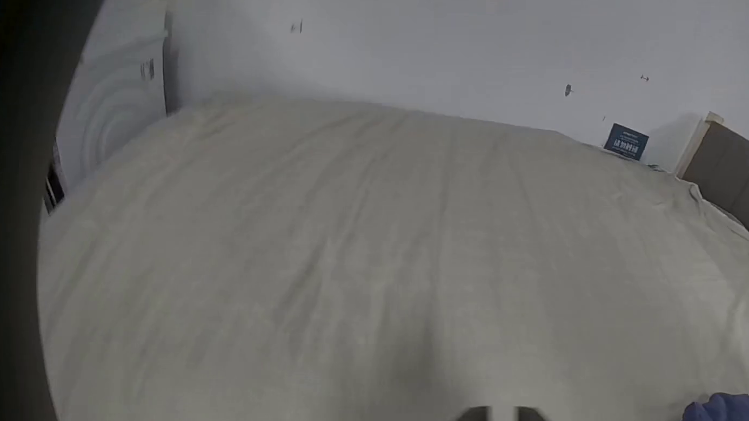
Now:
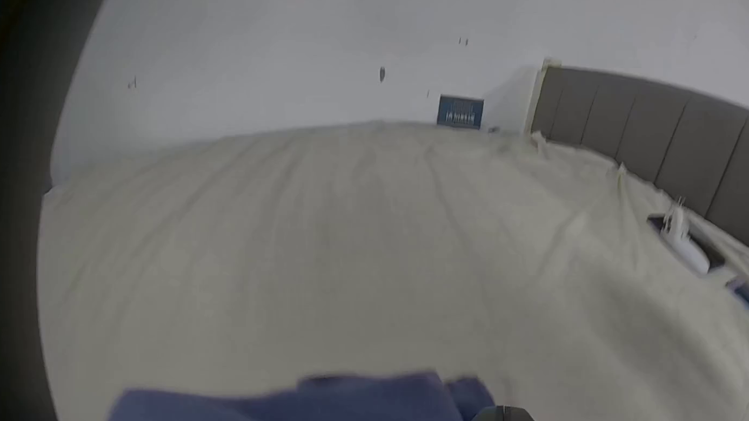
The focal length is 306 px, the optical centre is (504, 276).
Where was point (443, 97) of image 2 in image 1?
[616, 126]
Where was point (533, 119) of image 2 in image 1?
[687, 166]
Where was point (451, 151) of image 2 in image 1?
[641, 202]
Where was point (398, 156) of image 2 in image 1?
[606, 199]
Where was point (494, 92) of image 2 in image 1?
[658, 130]
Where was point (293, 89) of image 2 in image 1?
[480, 81]
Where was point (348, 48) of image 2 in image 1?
[541, 57]
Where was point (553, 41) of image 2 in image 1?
[718, 95]
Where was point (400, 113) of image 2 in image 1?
[575, 130]
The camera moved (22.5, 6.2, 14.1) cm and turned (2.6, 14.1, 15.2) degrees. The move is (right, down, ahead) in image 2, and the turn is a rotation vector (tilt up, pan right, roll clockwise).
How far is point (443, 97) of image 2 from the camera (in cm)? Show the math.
Match in image 1: (616, 126)
Lens distortion: too large to triangulate
Estimated depth: about 98.9 cm
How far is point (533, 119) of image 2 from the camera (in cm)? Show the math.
Match in image 1: (687, 166)
Lens distortion: too large to triangulate
Estimated depth: about 108.4 cm
